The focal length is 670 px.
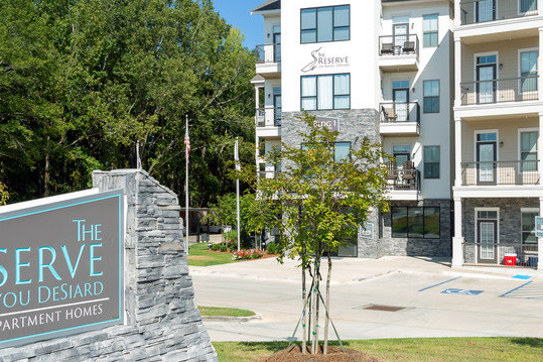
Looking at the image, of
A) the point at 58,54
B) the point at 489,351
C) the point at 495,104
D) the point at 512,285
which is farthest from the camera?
the point at 58,54

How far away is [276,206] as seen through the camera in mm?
11700

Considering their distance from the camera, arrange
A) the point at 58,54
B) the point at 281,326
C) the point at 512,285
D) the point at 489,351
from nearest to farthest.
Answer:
the point at 489,351
the point at 281,326
the point at 512,285
the point at 58,54

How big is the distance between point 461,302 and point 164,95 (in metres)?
31.2

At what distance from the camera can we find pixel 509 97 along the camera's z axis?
3113cm

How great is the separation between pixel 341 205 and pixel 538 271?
2057cm

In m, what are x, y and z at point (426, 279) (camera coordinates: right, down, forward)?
(6.31, 4.00, 27.19)

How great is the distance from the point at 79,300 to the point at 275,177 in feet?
16.4

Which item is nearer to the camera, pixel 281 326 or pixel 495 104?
pixel 281 326

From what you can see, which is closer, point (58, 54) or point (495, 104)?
point (495, 104)

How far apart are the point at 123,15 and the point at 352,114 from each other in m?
21.6

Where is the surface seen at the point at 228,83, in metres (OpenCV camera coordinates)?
(-3.43, -7.85, 53.76)

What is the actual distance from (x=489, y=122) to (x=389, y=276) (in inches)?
376

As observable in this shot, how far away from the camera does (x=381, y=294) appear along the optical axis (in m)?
22.6

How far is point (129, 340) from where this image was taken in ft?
26.3

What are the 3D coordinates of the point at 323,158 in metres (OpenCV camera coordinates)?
(0.88, -0.38, 11.19)

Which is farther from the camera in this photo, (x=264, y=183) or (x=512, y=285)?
(x=512, y=285)

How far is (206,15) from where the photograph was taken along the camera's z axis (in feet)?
182

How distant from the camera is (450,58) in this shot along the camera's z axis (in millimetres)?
34454

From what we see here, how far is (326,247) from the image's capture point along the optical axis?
1146 cm

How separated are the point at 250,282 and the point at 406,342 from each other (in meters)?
12.5

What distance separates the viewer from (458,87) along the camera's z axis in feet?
104

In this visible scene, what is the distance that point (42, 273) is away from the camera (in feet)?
23.7
